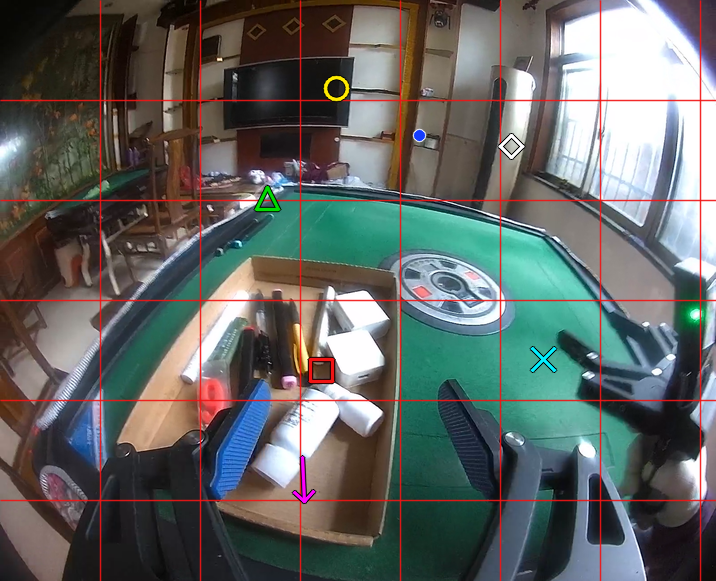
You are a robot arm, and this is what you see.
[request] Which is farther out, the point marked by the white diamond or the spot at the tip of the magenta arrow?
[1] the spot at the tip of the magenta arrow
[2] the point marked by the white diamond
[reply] 2
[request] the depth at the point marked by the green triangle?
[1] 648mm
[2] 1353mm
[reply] 1
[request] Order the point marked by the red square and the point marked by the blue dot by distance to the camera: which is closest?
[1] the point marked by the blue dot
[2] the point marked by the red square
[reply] 2
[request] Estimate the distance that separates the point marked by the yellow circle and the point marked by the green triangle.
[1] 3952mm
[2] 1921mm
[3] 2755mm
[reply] 2
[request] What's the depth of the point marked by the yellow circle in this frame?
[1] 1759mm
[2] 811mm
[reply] 1
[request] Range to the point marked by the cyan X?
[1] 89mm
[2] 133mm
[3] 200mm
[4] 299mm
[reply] 4
